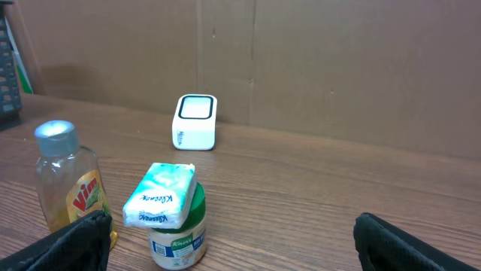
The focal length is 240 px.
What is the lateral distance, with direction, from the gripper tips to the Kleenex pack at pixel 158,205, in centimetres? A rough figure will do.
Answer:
left: 7 centimetres
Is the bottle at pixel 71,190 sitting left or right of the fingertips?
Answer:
left
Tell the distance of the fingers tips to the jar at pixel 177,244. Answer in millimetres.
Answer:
184 millimetres
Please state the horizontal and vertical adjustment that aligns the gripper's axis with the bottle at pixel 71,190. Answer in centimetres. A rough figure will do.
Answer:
left: 16 centimetres and down: 8 centimetres
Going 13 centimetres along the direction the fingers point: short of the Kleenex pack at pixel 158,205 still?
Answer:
no
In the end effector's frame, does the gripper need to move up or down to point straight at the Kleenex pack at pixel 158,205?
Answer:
down
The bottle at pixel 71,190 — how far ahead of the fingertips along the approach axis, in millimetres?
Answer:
120 millimetres
